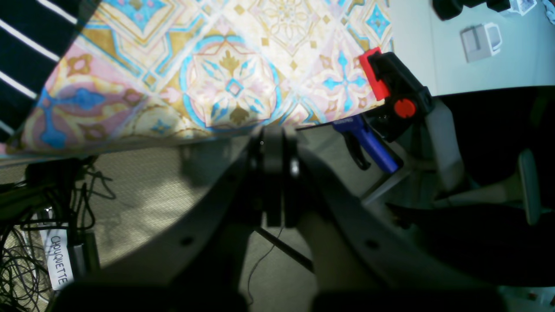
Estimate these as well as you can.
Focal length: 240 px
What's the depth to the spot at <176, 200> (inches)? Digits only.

34.4

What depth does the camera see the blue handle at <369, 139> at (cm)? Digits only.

33.6

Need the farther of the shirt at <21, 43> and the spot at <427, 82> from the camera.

spot at <427, 82>

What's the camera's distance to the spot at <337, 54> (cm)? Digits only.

25.4

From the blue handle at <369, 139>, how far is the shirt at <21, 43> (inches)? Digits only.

13.7

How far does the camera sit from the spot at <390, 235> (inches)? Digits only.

2.4

